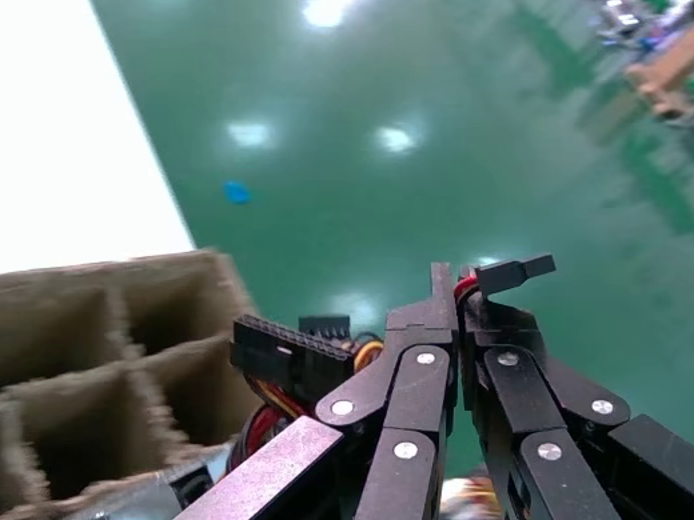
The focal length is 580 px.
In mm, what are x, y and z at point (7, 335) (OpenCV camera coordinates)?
(-262, 59, 484)

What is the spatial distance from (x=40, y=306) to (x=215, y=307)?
0.139 meters

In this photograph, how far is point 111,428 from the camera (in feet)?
1.686

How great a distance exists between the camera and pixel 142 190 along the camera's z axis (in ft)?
2.633

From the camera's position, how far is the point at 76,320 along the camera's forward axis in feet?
1.689

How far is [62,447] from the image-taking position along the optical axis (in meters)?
0.528

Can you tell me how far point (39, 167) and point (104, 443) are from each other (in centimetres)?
38.7

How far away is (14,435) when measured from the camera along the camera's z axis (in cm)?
41.3

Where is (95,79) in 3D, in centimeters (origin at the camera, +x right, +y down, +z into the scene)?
(-34.8, -25.3, 86.9)

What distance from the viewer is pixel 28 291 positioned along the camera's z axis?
1.519 ft

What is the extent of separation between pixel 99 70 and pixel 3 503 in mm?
643

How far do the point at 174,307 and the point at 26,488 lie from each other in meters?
0.220

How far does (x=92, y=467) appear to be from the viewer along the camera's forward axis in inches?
21.26

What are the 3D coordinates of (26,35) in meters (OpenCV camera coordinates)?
(-0.431, -0.305, 0.853)

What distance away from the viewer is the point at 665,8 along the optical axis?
13.061 feet

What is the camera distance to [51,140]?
0.781 meters
